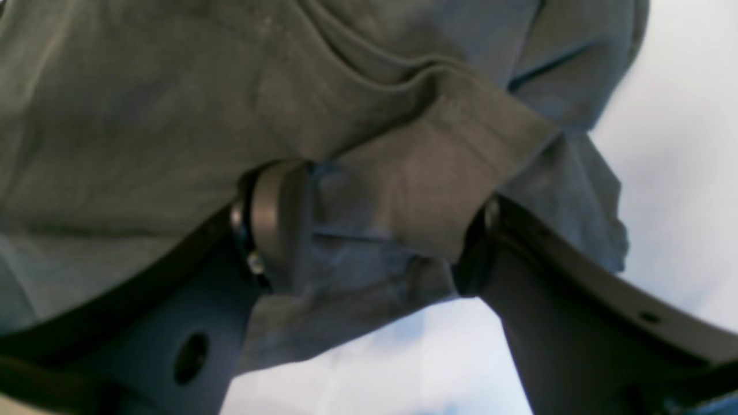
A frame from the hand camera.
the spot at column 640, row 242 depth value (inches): 5
